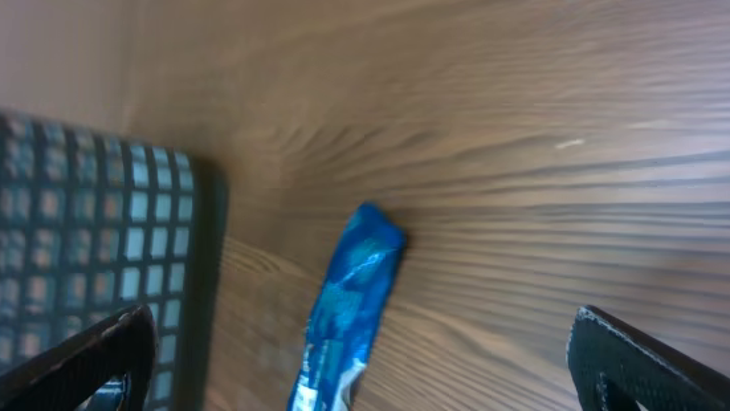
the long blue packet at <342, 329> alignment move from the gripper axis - left 1.4 cm, down 15.8 cm
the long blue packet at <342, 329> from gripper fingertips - 22.4 cm
